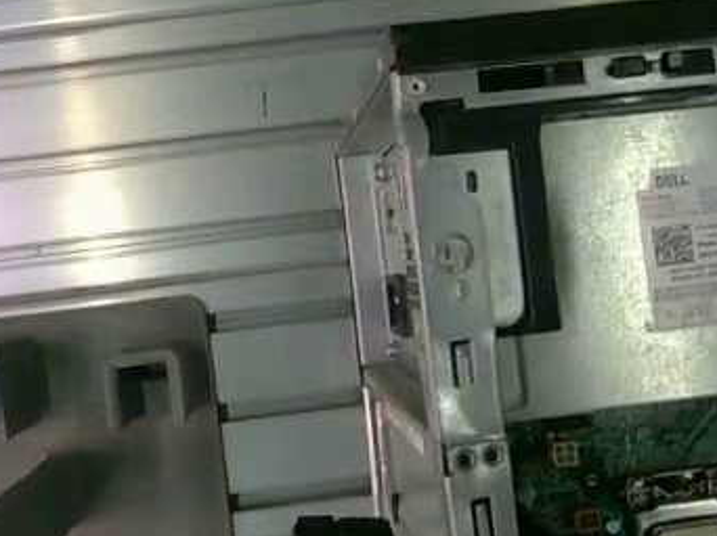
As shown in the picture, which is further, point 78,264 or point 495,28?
point 78,264

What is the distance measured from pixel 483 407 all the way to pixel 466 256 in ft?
0.120

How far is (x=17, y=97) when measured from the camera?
357 millimetres

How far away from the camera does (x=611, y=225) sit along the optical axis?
221mm

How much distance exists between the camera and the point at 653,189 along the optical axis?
0.223 metres

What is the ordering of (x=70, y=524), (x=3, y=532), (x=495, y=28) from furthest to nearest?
(x=70, y=524) → (x=3, y=532) → (x=495, y=28)

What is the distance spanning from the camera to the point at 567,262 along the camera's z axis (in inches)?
8.65

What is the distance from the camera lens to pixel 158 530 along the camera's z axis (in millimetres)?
358

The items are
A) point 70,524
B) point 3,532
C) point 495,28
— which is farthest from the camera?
point 70,524

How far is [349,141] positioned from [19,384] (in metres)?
0.166

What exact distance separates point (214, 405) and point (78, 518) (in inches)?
3.00

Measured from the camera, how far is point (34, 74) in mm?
358

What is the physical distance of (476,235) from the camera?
0.670 feet

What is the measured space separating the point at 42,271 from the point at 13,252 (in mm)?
16

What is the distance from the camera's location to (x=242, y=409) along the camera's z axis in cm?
36.7

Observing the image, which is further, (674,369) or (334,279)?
(334,279)

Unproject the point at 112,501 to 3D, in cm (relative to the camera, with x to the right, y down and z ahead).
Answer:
(-10.7, 10.1, 35.6)

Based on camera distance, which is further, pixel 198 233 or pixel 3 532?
pixel 198 233

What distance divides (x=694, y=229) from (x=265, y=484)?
220mm

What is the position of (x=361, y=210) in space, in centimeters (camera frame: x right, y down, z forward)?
(0.1, -2.5, 36.2)

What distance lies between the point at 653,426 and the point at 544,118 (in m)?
0.207

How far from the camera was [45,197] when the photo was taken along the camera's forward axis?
1.176 ft

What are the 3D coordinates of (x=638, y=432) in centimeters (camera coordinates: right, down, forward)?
(12.0, 7.1, 37.2)
